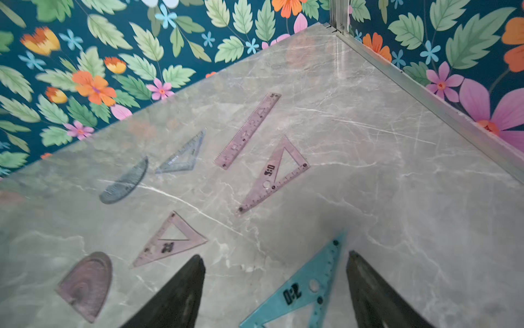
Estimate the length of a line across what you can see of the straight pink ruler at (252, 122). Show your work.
Actual size: about 16.1 cm
Edge pixels: (219, 166), (275, 93)
Size in pixels = sqrt((275 - 219)^2 + (166 - 93)^2) = 92 px
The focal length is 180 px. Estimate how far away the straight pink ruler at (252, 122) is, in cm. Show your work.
Distance from the camera = focal length * actual size / size in pixels = 180 * 16.1 / 92 = 31.5 cm
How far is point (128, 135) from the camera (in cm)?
42.0
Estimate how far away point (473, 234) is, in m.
0.156
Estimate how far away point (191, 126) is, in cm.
36.6
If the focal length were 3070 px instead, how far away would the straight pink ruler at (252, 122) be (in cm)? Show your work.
Distance from the camera = focal length * actual size / size in pixels = 3070 * 16.1 / 92 = 537.3 cm
